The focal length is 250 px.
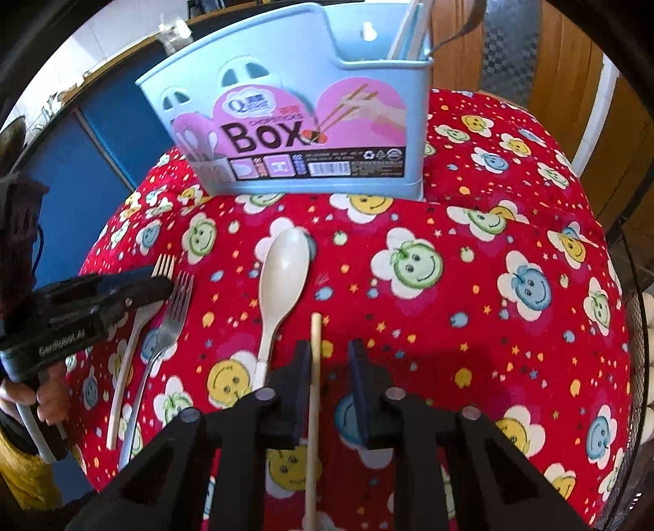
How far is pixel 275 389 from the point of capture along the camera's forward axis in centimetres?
8.2

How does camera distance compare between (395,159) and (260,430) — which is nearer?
(260,430)

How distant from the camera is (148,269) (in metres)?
0.169

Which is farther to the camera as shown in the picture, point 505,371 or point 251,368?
point 251,368

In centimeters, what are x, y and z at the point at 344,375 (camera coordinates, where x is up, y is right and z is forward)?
(-4.5, 0.8, 11.6)

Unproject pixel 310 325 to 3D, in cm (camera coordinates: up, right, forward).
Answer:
(-2.2, -0.9, 13.1)

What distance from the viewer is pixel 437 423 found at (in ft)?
0.210

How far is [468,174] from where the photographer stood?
0.175 metres

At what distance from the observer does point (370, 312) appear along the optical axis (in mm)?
128

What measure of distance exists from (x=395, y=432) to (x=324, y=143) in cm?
14.6

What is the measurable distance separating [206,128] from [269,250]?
0.315 ft

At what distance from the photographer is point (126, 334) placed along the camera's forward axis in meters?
0.151

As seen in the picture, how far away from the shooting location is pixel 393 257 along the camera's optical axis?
135 millimetres

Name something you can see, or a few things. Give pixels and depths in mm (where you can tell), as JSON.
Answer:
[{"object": "chopstick", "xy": [314, 388]}, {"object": "spoon", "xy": [282, 277], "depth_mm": 142}]

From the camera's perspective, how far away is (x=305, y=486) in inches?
3.59

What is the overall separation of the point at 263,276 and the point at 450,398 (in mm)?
121

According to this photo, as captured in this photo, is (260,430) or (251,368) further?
(251,368)

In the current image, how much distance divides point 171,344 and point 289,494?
11.8 cm
